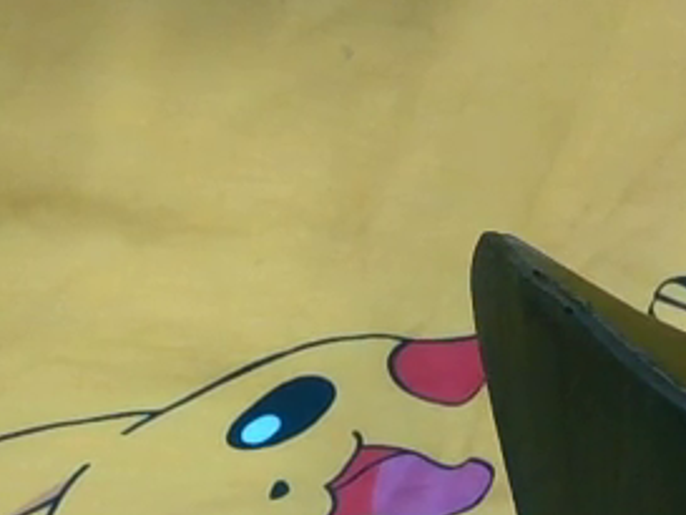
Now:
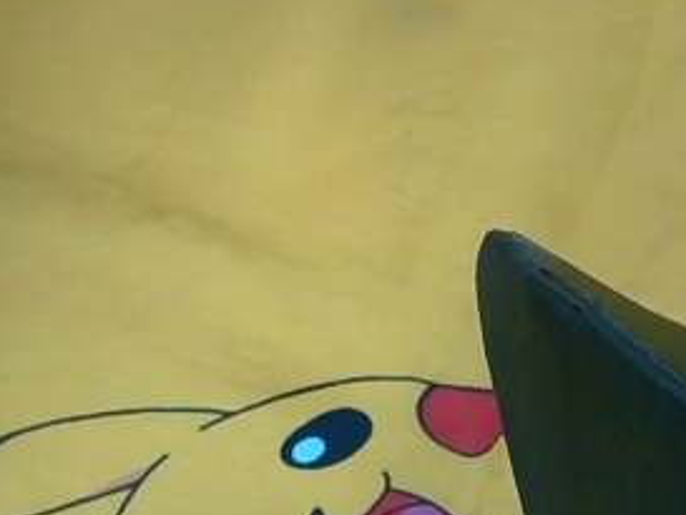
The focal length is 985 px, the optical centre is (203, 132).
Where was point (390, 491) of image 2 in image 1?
[364, 448]
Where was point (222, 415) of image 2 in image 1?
[147, 416]
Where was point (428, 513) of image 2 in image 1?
[409, 463]
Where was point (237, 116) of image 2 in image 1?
[106, 65]
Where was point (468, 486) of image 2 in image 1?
[454, 433]
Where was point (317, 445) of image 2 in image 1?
[272, 422]
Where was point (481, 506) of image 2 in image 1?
[470, 447]
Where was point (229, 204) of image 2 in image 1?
[115, 178]
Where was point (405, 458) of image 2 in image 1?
[378, 414]
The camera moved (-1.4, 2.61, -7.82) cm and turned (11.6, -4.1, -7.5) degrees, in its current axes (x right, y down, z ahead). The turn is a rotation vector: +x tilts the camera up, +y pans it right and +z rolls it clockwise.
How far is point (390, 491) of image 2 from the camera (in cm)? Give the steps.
Match in image 1: (364, 448)
Lens distortion: small
Without the rotation = (364, 448) rotated by (-11.6, 4.1, 7.5) degrees = (395, 719)
Parallax in y = 719 − 491 = 228 px
Pixels from centre = 719 − 132 = 587 px
Depth = (focal length × move down − pixels from centre × move ahead) / parallax = (985 × 2.61 − 587 × (-7.82)) / 228 = (2570.85 − (-4590.34)) / 228 = 7161.19 / 228 = 31.4 cm
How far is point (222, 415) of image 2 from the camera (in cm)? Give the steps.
Match in image 1: (147, 416)
Lens distortion: small
Without the rotation = (147, 416) rotated by (-11.6, 4.1, 7.5) degrees = (163, 641)
Parallax in y = 641 − 415 = 226 px
Pixels from centre = 641 − 132 = 509 px
Depth = (focal length × move down − pixels from centre × move ahead) / parallax = (985 × 2.61 − 509 × (-7.82)) / 226 = (2570.85 − (-3980.38)) / 226 = 6551.23 / 226 = 29.0 cm
